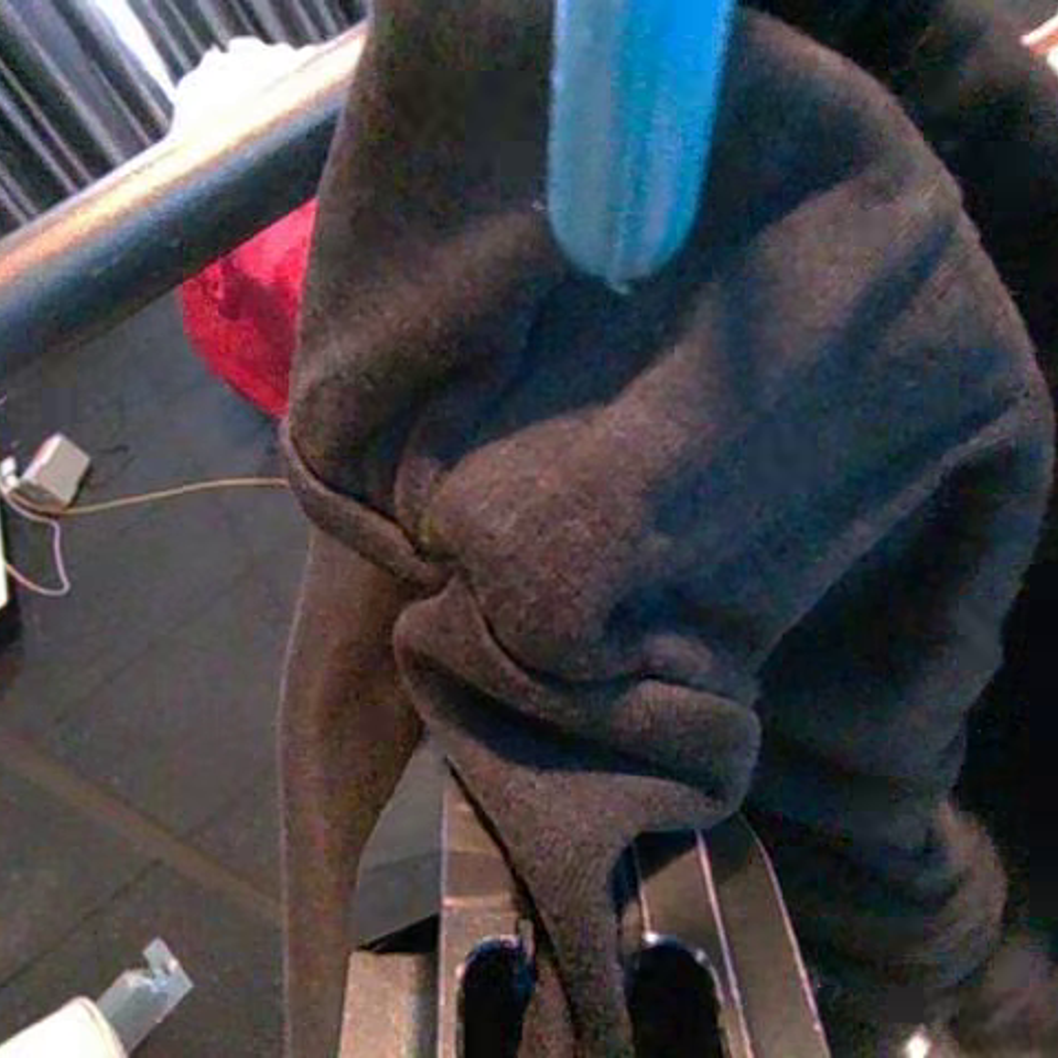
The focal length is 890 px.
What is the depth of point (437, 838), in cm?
7.5
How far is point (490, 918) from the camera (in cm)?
6.6
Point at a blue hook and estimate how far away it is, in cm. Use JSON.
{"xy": [638, 109], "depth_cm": 6.0}
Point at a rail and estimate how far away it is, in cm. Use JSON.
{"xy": [45, 276], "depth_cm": 14.7}
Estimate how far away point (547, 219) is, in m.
0.067
